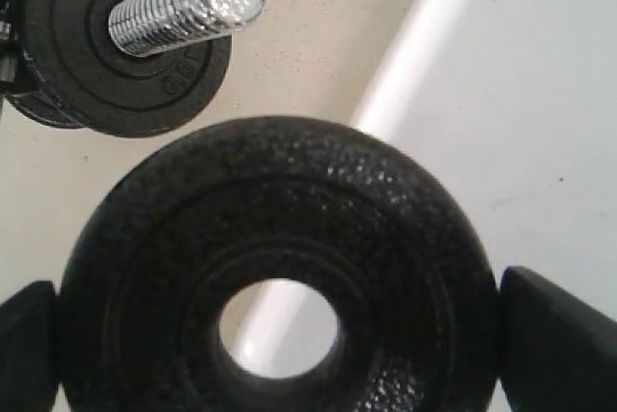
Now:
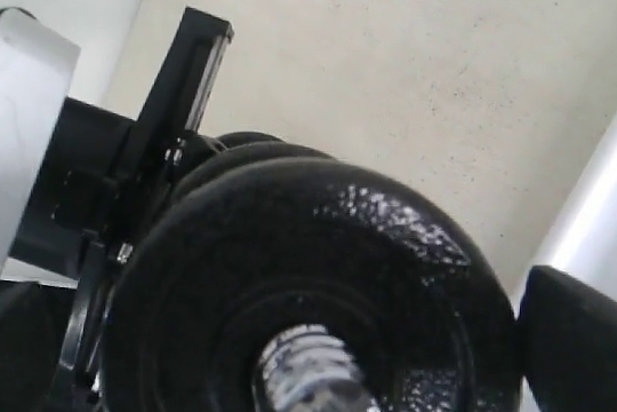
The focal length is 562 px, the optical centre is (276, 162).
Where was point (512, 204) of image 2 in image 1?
[330, 88]
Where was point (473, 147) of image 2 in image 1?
[299, 42]
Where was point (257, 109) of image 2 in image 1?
hidden
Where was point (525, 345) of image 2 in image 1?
on the gripper
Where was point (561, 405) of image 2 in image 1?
on the gripper
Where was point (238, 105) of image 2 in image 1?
hidden
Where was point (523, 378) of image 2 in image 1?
on the gripper
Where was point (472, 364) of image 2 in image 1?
on the gripper
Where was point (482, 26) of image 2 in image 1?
out of view
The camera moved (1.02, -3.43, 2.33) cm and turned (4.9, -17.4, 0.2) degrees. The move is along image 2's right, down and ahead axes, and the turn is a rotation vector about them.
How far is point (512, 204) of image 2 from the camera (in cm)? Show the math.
Match in image 1: (330, 88)
Lens distortion: small
With the camera's turn undone = (330, 88) rotated by (-4.9, 17.4, -0.2) degrees = (512, 132)
Shift in y = 132 − 204 = -72 px
Pixels from centre = 132 − 162 = -30 px
Depth = (focal length × move down − pixels from centre × move ahead) / shift = (562 × (-3.43) − (-30) × 2.33) / (-72) = (-1927.66 − (-69.9)) / (-72) = -1857.76 / (-72) = 25.8 cm
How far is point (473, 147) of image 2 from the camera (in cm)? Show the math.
Match in image 1: (299, 42)
Lens distortion: small
With the camera's turn undone = (299, 42) rotated by (-4.9, 17.4, -0.2) degrees = (476, 86)
Shift in y = 86 − 147 = -61 px
Pixels from centre = 86 − 162 = -76 px
Depth = (focal length × move down − pixels from centre × move ahead) / shift = (562 × (-3.43) − (-76) × 2.33) / (-61) = (-1927.66 − (-177.08)) / (-61) = -1750.58 / (-61) = 28.7 cm
